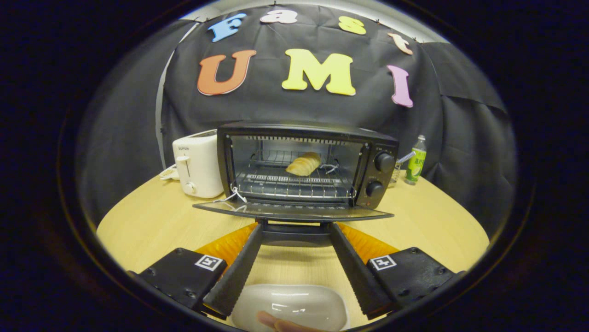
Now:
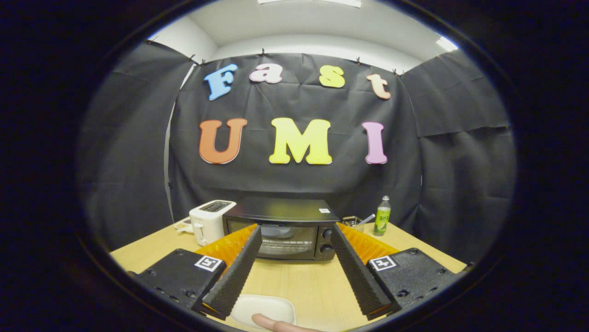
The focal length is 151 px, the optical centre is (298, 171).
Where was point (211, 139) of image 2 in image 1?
[212, 72]
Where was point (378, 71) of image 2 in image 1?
[398, 33]
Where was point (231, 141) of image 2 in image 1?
[236, 71]
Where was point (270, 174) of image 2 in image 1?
[283, 102]
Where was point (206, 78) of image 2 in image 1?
[210, 28]
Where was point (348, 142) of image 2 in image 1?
[373, 79]
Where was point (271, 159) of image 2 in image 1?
[284, 85]
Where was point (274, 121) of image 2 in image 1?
[289, 51]
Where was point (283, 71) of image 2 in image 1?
[298, 15]
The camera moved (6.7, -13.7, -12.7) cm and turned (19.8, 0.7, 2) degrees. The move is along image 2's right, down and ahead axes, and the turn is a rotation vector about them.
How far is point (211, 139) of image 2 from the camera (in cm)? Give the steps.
In image 1: (212, 72)
Lens distortion: too large to triangulate
Depth by eye ≈ 78.3 cm
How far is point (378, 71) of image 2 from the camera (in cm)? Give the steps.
In image 1: (398, 33)
Lens distortion: too large to triangulate
Depth by eye ≈ 93.6 cm
